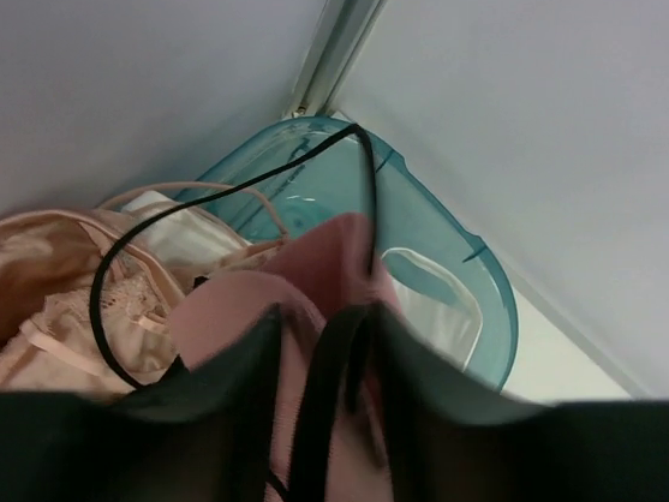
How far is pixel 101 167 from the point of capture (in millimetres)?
229

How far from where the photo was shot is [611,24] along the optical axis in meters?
0.24

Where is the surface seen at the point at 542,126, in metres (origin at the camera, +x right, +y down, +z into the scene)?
(0.139, -0.083, 0.313)

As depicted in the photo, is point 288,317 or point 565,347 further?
point 565,347

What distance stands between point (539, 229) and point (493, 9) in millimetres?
186

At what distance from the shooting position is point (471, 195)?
411 mm

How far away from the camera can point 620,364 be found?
1.496 feet

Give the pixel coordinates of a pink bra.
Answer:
(330, 263)

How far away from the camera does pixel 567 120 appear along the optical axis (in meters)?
0.30

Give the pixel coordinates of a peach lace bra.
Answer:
(12, 287)

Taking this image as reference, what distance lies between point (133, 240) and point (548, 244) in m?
0.32

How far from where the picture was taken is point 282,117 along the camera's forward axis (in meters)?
0.43

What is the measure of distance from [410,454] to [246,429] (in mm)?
28

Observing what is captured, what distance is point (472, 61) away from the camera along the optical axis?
310 millimetres

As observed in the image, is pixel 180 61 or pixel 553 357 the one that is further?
pixel 553 357

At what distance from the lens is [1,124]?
0.15 meters

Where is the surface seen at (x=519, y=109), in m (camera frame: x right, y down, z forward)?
(0.124, -0.095, 0.315)

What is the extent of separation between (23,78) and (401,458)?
15.5cm

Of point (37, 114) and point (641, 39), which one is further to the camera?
point (641, 39)

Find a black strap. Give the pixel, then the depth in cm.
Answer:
[96, 310], 21.7 cm
